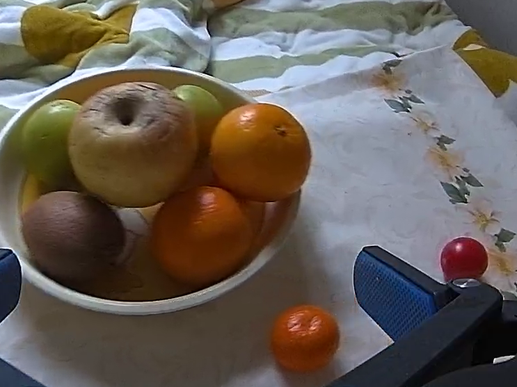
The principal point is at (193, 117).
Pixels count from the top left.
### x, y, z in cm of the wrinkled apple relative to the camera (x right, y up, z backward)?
(-2.7, -0.5, -25.9)

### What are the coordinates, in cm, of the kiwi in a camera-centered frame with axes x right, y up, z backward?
(-6.0, -5.2, -26.4)

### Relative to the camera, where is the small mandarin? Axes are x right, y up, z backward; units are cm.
(5.9, -10.2, -24.2)

